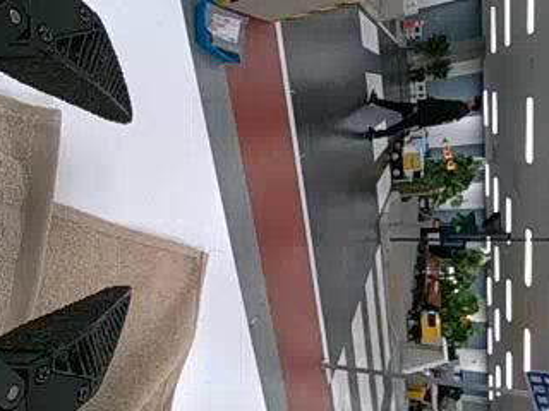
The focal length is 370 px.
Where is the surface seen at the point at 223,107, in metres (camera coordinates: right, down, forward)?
(-0.276, -0.536, 2.013)

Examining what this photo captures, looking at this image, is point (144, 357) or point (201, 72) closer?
point (144, 357)

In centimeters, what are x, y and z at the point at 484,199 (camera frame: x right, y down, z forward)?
(664.9, -19.0, 1173.1)

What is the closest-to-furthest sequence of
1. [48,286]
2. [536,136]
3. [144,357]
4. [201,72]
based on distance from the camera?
[48,286] → [144,357] → [201,72] → [536,136]

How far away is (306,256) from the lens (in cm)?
307.6

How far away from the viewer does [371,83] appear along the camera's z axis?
6508mm

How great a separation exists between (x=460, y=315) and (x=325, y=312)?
7.534 meters

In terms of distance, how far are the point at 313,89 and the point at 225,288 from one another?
3321 millimetres

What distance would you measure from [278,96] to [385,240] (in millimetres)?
4394

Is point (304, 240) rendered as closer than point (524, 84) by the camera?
Yes

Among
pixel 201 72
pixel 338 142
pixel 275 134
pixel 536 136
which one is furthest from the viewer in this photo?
pixel 536 136

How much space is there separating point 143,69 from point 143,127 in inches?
1.93

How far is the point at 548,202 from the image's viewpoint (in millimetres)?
6176

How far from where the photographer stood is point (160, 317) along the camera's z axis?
0.958 feet

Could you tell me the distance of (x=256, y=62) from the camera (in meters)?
2.414

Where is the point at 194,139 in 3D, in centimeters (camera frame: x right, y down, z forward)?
(-7.8, -6.5, 36.4)

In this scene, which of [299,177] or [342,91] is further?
[342,91]

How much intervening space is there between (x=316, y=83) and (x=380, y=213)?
3.502 m

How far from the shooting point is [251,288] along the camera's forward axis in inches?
86.77

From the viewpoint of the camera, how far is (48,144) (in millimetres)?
203

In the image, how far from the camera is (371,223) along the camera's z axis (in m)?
5.794

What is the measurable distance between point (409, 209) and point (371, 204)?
3.787 m

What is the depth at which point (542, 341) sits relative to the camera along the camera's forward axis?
6.782m
